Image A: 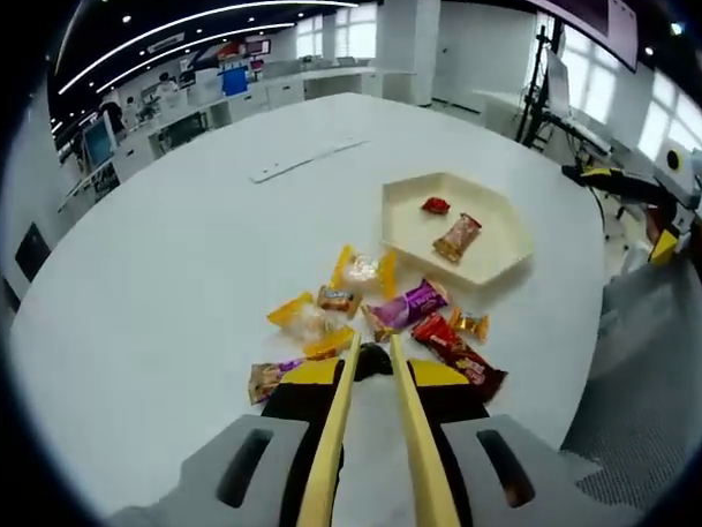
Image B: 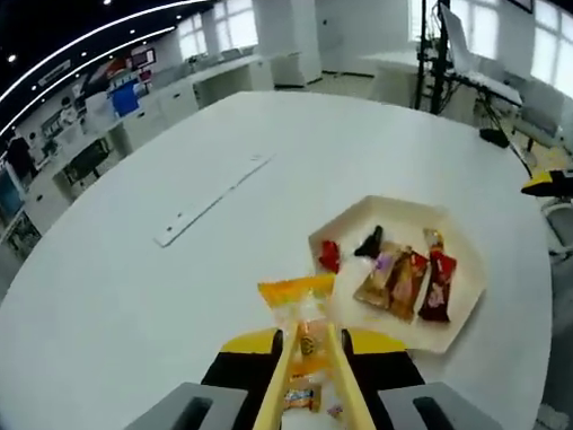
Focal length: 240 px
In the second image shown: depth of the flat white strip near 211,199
It's 42.7 cm away.
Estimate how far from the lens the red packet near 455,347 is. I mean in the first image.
Its depth is about 19.1 cm.
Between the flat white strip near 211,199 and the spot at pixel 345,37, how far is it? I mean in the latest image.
About 466.0 cm.
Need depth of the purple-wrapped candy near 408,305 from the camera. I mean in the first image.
Looks like 21.7 cm.
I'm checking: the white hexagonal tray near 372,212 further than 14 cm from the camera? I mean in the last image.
yes
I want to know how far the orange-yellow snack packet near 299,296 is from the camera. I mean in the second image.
The orange-yellow snack packet near 299,296 sits about 14.7 cm away.
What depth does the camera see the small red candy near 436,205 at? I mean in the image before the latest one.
It's roughly 31.4 cm from the lens.
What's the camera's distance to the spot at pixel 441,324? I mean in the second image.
About 19.1 cm.
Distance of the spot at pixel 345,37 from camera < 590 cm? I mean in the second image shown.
yes
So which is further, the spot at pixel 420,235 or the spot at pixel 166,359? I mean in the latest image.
The spot at pixel 420,235, by depth.
